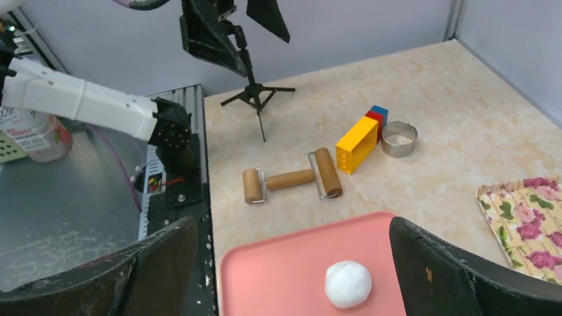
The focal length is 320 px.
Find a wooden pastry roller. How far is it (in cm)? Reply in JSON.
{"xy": [257, 184], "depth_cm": 59.0}
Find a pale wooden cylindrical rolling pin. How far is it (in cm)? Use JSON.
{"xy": [292, 179], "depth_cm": 59.4}
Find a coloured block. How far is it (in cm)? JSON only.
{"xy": [358, 143], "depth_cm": 57.4}
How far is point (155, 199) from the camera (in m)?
0.620
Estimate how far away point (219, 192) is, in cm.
62.4
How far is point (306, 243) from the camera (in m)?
0.531
